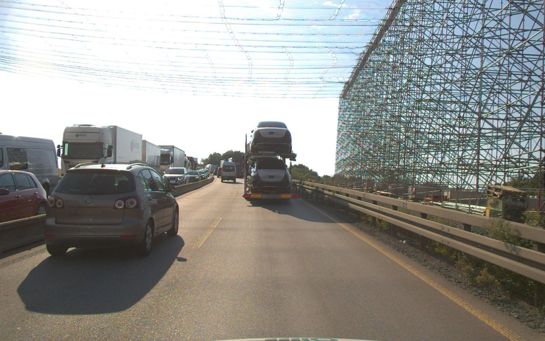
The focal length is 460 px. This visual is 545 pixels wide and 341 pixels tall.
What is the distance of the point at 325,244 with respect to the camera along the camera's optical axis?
9792mm

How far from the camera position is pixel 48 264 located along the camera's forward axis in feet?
24.1

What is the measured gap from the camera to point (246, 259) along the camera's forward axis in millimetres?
8095

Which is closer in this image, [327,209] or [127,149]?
[327,209]

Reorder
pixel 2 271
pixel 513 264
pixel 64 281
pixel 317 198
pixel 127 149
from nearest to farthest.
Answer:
pixel 513 264 → pixel 64 281 → pixel 2 271 → pixel 317 198 → pixel 127 149

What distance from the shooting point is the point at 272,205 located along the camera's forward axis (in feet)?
68.2

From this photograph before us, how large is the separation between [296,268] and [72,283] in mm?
3259

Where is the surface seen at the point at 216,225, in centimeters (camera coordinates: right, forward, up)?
(-171, 1288, -153)

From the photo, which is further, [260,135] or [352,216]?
[260,135]

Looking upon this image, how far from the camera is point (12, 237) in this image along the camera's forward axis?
336 inches

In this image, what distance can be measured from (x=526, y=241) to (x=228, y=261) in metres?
4.44

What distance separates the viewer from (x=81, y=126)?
25.9m

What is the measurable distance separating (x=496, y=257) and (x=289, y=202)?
53.9 feet

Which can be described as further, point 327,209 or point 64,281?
point 327,209

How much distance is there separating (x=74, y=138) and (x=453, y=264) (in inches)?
903

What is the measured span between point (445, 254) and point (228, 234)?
16.3 ft

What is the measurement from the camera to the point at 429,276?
677cm

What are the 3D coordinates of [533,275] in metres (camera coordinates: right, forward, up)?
(2.88, 5.14, -1.15)

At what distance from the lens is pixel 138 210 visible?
24.1 feet

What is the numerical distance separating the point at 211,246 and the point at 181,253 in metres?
1.09

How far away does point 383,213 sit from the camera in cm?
1159

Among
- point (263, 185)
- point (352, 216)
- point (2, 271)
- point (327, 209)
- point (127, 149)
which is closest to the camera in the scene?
point (2, 271)

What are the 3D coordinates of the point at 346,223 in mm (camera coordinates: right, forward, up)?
(2099, 13768, -1588)
